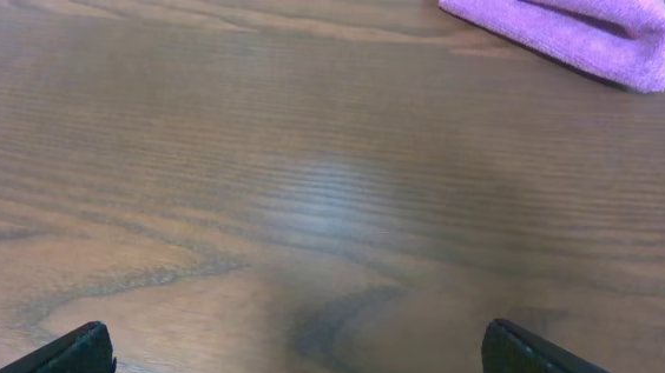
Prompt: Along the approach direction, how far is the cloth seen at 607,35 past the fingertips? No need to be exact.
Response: 19cm.

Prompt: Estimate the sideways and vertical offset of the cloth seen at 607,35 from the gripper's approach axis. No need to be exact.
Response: 20cm to the right, 7cm up.

